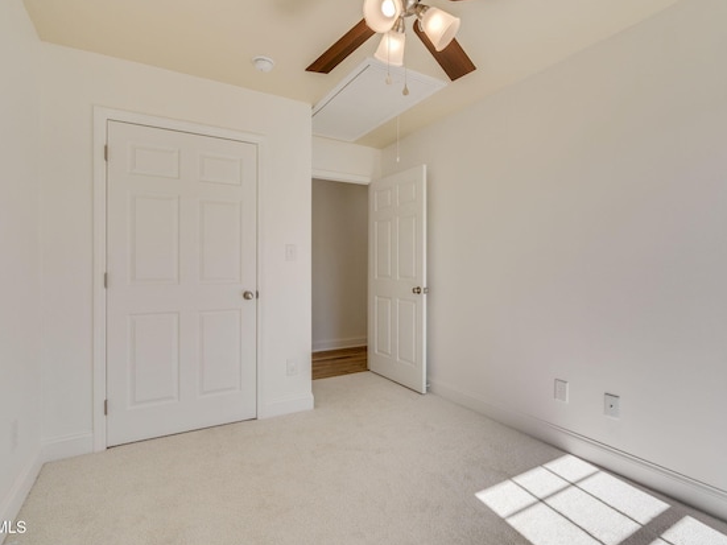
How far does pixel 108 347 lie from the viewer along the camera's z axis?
2.36 m

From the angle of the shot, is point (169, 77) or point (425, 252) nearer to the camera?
point (169, 77)

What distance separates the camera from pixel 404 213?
3.46 metres

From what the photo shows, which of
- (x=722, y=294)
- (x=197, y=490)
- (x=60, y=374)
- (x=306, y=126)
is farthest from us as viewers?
(x=306, y=126)

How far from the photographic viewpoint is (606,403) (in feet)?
6.66

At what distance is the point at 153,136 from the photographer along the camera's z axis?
248cm

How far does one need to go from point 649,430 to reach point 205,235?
114 inches

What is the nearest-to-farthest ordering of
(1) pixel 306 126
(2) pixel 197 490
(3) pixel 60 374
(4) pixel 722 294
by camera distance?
(4) pixel 722 294, (2) pixel 197 490, (3) pixel 60 374, (1) pixel 306 126

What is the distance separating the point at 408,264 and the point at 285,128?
1.56 meters

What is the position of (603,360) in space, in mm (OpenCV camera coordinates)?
(1374, 504, 2043)

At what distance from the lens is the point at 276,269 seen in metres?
2.88

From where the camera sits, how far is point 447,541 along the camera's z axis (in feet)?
4.93

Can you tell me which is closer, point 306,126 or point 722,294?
point 722,294

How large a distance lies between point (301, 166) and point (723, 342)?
2.77 metres

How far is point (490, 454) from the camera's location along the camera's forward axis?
220 centimetres

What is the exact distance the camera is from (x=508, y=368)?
2.62 meters

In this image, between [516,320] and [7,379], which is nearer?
[7,379]

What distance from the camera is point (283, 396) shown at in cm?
288

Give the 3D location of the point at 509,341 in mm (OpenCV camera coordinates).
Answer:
(1062, 494, 2612)

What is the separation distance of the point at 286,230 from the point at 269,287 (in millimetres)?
460

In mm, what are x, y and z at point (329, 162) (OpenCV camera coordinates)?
(-334, -1099, 3708)

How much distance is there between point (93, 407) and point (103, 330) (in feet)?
1.52

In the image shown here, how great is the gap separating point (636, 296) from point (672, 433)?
689 millimetres
